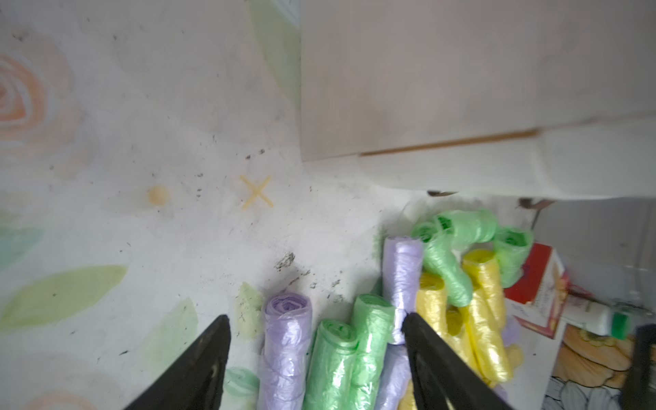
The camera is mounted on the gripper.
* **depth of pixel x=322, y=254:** 8 in.
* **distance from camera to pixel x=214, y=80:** 6 in.
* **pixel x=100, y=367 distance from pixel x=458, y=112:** 9 in.
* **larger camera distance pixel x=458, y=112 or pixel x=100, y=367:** Pixel x=100, y=367.
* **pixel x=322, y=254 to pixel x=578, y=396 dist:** 32 in.
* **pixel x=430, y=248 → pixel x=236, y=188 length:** 8 in.
